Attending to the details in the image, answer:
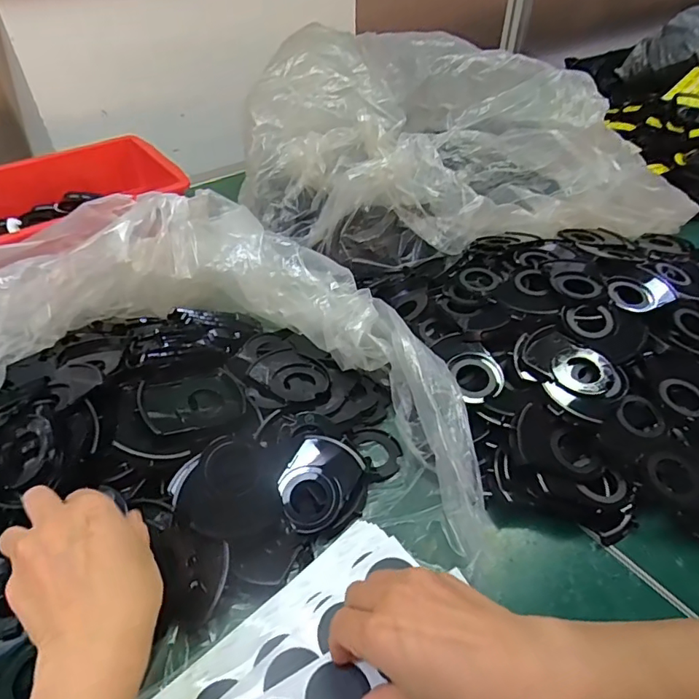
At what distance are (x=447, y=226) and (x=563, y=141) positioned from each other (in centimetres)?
19.5

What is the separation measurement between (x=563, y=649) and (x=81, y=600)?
0.805 ft

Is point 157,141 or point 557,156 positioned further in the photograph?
point 157,141

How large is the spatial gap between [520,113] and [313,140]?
29.1 centimetres

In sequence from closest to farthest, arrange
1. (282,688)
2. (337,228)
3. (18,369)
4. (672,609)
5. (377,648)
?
(377,648)
(282,688)
(672,609)
(18,369)
(337,228)

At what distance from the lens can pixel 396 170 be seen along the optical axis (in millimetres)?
577

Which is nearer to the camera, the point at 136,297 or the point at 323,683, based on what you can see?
the point at 323,683

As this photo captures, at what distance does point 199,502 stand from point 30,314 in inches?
9.05

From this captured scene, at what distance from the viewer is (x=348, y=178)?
587 millimetres

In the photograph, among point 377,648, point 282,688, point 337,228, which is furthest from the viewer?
point 337,228

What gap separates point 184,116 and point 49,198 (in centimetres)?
46.0

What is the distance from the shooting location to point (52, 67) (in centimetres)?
94.3

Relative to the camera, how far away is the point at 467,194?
1.969 ft

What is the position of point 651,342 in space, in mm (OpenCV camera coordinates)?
(284, -6, 477)

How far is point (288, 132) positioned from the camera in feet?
2.168

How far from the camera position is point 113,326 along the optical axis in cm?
52.3

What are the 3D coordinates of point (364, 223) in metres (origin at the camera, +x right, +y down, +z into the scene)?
(0.019, -0.154, 0.627)

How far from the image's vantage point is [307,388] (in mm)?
474

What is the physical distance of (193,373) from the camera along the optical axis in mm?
461

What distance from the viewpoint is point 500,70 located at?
0.722 m

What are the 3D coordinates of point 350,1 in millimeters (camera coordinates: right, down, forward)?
(3, -780, 1163)

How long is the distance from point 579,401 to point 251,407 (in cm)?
28.3

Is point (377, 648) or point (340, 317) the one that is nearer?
point (377, 648)
